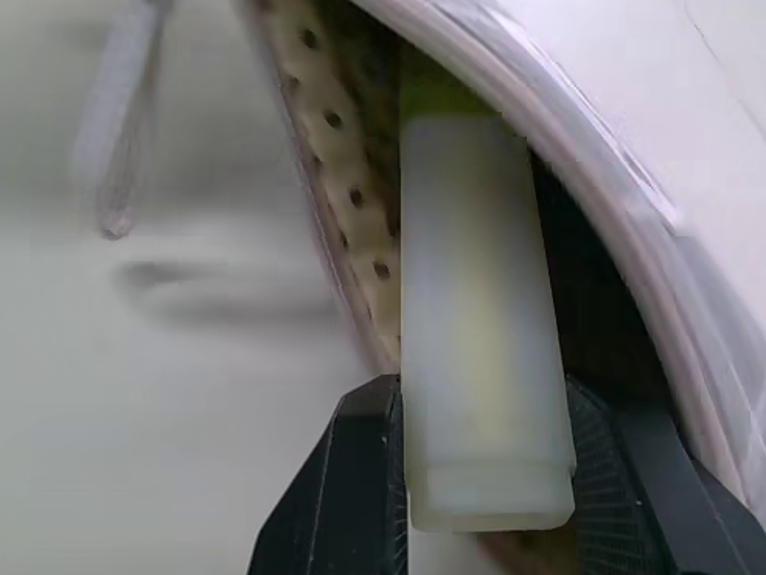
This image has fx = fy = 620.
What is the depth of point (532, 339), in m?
0.090
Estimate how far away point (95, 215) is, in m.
0.147
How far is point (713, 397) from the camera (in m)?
0.077
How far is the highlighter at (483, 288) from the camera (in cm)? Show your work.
Actual size ≈ 2.3 cm
Opposite edges: (401, 291), (550, 286)
Apparent size = sqrt((550 - 401)^2 + (291 - 286)^2) = 149 px
Distance from the camera = focal length * actual size / apparent size = 620 * 2.3 / 149 = 9.6 cm
